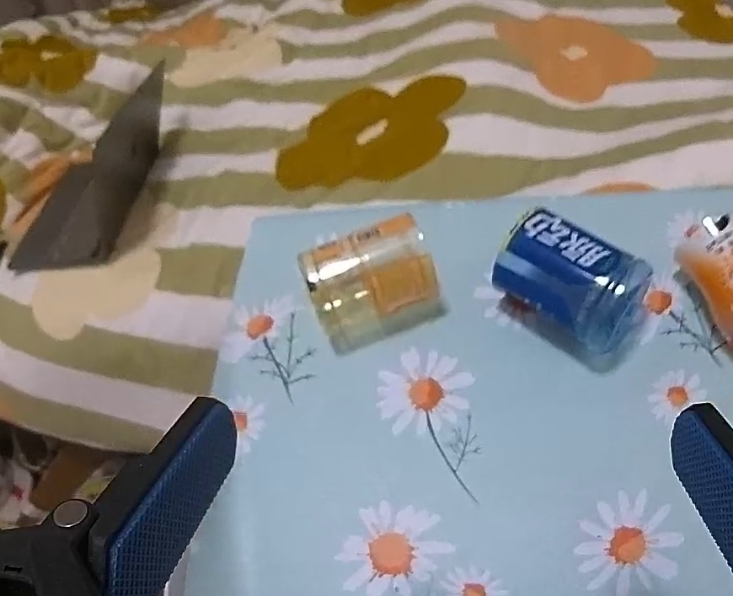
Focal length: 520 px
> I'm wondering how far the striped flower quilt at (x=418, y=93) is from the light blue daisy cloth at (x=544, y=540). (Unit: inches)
26.9 inches
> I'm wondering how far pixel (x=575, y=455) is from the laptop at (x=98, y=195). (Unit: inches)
25.8 inches
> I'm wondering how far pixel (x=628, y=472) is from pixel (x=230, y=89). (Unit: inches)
35.4 inches
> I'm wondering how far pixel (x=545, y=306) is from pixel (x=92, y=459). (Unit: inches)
37.4 inches
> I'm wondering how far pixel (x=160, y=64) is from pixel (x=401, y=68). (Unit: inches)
16.3 inches
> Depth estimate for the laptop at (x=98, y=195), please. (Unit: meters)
0.641 meters
